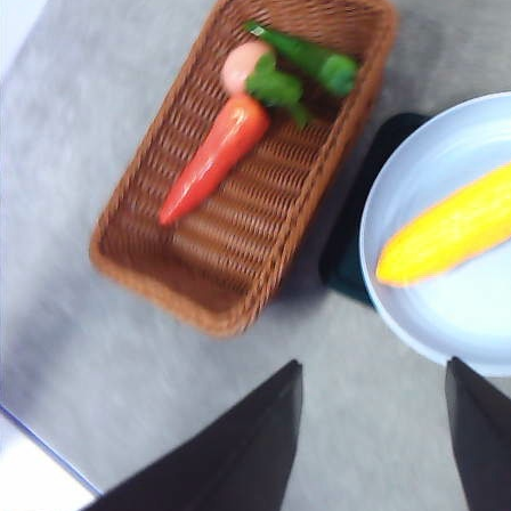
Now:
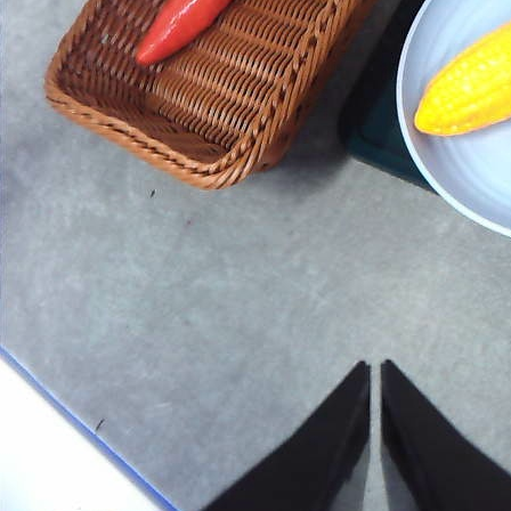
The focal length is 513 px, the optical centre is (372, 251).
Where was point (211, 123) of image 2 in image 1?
[222, 270]
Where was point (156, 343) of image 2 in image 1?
hidden
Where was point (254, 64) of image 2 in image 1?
[255, 220]
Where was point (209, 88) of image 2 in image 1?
[218, 240]
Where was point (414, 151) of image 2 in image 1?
[376, 297]
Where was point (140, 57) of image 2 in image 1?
[162, 220]
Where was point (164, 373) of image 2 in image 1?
hidden
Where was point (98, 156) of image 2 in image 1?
[131, 293]
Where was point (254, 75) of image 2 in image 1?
[255, 230]
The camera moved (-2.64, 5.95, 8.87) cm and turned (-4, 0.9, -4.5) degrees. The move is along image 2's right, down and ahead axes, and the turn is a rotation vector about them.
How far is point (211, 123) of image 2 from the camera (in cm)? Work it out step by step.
In image 1: (222, 270)
Lens distortion: small
Without the rotation = (222, 270) rotated by (4, -0.9, 4.5) degrees = (213, 222)
Disparity in y = 222 − 123 = 99 px
Pixels from centre = 222 − 251 = -29 px
Depth = (focal length × move down − pixels from centre × move ahead) / disparity = (513 × 5.95 − (-29) × 8.87) / 99 = (3052.35 − (-257.23)) / 99 = 3309.58 / 99 = 33.4 cm
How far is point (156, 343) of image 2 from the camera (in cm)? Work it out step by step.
In image 1: hidden, so can't triangulate
Estimated depth ≈ 32.9 cm
